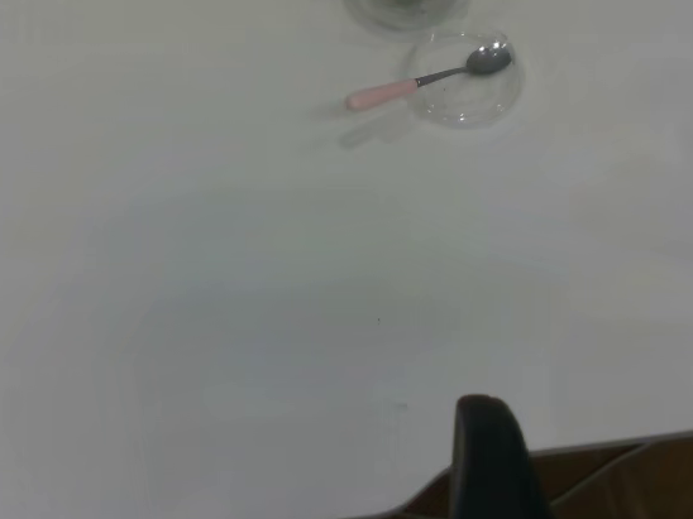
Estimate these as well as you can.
<question>how far away is the brown floor at (630, 505) from the spoon at (409, 87)
(in cm) Return JSON.</question>
<answer>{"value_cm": 86.9}</answer>
<question>When you look at this picture and think about how far things are from the camera, which would you say is nearer, the brown floor at (630, 505) or the spot at (486, 206)? Return JSON.</question>
<answer>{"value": "spot at (486, 206)"}</answer>
<question>Give the depth of the spot at (526, 148) relative to the camera. (in cm) Return JSON.</question>
<answer>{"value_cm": 55.8}</answer>
<question>nearer the camera? the spot at (368, 510) or the spot at (282, 163)
Return JSON.</question>
<answer>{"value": "spot at (368, 510)"}</answer>
<question>Camera-wise, the spot at (15, 509) or the spot at (477, 173), which is closer? Return JSON.</question>
<answer>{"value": "spot at (15, 509)"}</answer>
